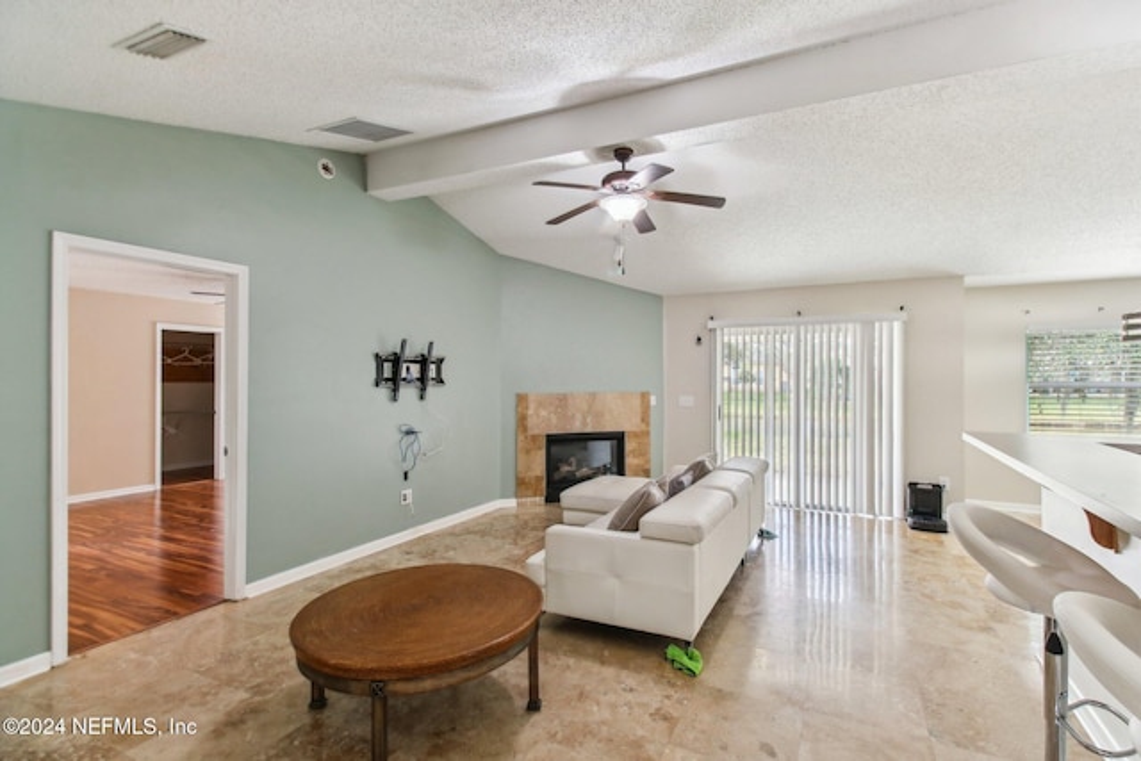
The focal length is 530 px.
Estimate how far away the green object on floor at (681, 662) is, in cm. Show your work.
Opposite edges: (665, 649), (703, 668)
Physical size ≈ 19.4 cm
Size in pixels = √((703 − 665)² + (668 − 649)²) = 42 px
Depth = focal length × physical size ÷ size in pixels = 530 × 19.4 ÷ 42 = 244.8 cm
